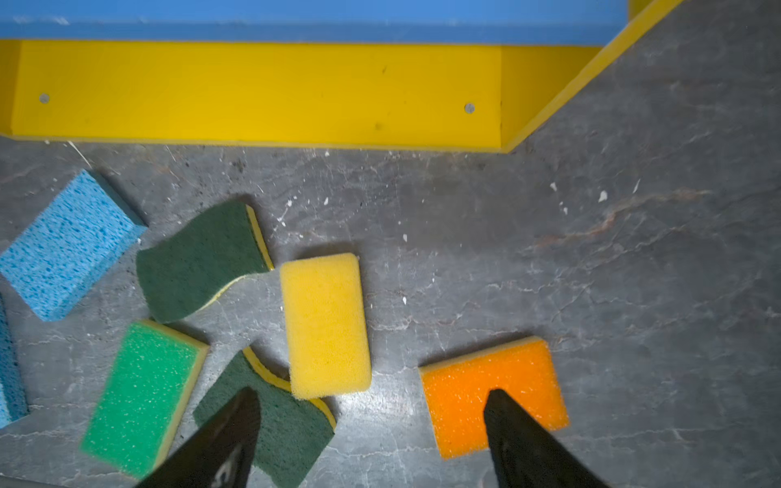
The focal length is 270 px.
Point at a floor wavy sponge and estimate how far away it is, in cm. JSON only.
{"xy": [215, 251], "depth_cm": 25.0}
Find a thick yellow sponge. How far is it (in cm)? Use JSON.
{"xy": [321, 282], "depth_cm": 24.4}
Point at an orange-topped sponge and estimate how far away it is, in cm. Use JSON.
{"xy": [513, 367], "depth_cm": 24.0}
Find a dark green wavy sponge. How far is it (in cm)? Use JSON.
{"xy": [297, 422], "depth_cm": 24.3}
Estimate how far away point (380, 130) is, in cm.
26.4
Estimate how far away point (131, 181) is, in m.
0.278
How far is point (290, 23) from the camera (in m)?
0.132
